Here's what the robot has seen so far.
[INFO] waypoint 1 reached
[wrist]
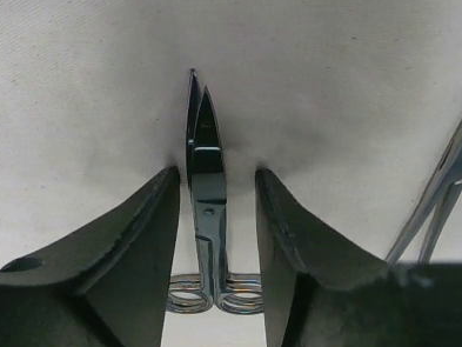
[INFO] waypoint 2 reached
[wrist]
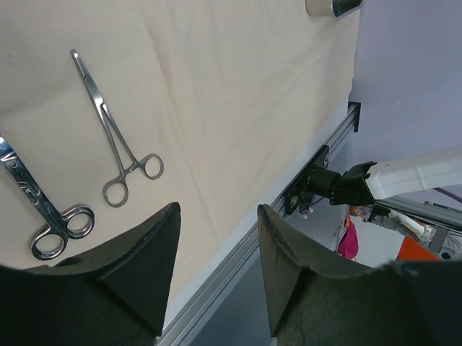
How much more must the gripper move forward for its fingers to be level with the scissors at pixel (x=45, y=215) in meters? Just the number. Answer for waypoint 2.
0.033
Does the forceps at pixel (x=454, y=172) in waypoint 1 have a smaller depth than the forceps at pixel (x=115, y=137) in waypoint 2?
Yes
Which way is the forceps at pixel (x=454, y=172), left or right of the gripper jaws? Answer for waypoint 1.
right
